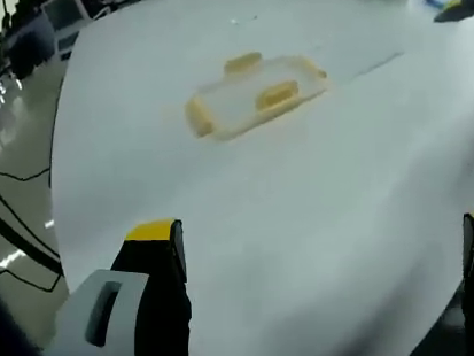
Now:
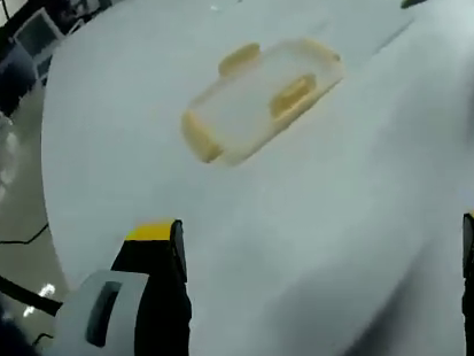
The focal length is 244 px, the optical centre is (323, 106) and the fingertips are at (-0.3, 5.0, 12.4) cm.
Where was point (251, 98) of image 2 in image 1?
[246, 93]
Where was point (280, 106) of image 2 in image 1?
[265, 102]
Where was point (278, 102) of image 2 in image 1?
[263, 99]
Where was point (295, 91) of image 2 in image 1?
[279, 92]
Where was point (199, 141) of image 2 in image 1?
[196, 121]
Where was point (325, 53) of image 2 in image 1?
[315, 69]
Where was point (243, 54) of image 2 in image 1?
[246, 60]
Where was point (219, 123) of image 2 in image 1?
[216, 109]
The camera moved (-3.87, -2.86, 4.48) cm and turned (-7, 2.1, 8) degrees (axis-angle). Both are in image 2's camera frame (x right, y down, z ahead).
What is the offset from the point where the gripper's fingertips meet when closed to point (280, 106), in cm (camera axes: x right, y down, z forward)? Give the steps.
Same point in image 1: (265, 102)
Lens distortion: small
Without the rotation = (265, 102) rotated by (7, -2.1, -8) degrees = (253, 81)
Shift in x = 253 - 280 = -27 px
Pixels from centre = 253 - 323 = -70 px
Depth = (focal length × move right - pixels from centre × move ahead) / shift = (244 × (-3.87) - (-70) × 4.48) / (-27) = (-944.28 - (-313.6)) / (-27) = -630.68 / (-27) = 23.4 cm
Right of the camera = (x - centre x) × depth / focal length = (280 - 323) × 23.4 / 244 = -4.1 cm
Down from the camera = (y - centre y) × depth / focal length = (106 - 106) × 23.4 / 244 = 0.0 cm
Offset = (right, down, depth) - fingertips = (-4.1, 0.0, 23.4) - (-0.3, 5.0, 12.4) = (-3.8, -5.0, 11.0) cm
Between the fingers? no
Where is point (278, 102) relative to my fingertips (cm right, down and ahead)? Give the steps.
Same point in image 1: (263, 99)
Lens distortion: small
Without the rotation = (263, 99) rotated by (7, -2.1, -8) degrees = (250, 78)
Shift in x = 250 - 278 = -28 px
Pixels from centre = 250 - 323 = -73 px
Depth = (focal length × move right - pixels from centre × move ahead) / shift = (244 × (-3.87) - (-73) × 4.48) / (-28) = (-944.28 - (-327.04)) / (-28) = -617.24 / (-28) = 22.0 cm
Right of the camera ≈ -4.2 cm
Down from the camera ≈ -0.3 cm
Offset = (right, down, depth) - fingertips = (-4.2, -0.3, 22.0) - (-0.3, 5.0, 12.4) = (-3.9, -5.3, 9.6) cm
Between the fingers? no
